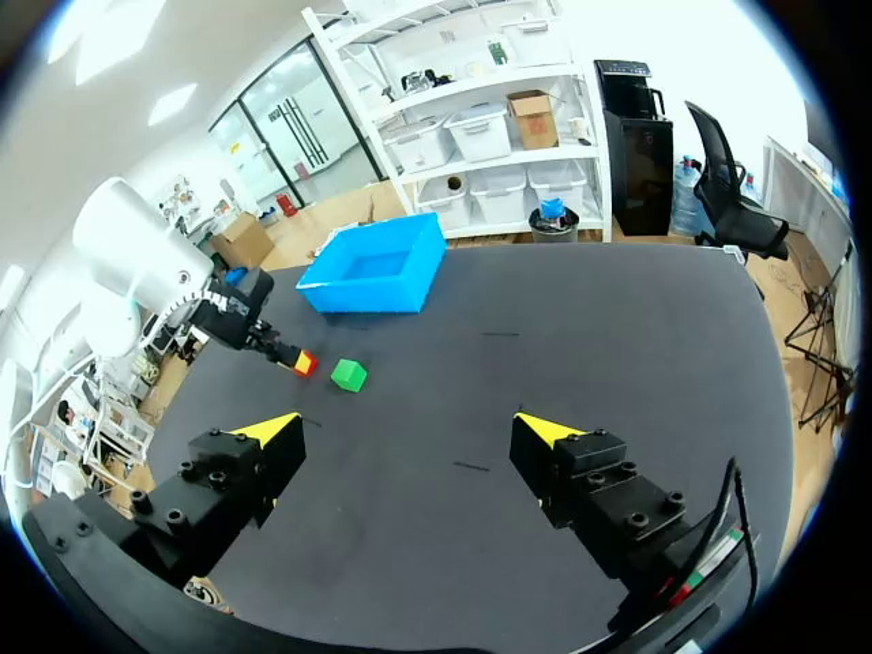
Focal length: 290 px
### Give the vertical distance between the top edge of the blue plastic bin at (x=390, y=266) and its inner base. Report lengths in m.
Approximately 0.070 metres.

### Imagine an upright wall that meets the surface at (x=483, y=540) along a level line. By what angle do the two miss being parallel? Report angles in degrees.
Approximately 90 deg.

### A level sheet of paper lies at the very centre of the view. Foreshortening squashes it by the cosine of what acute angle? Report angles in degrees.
Approximately 44 deg.

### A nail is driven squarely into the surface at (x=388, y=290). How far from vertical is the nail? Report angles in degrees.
Approximately 89 deg.

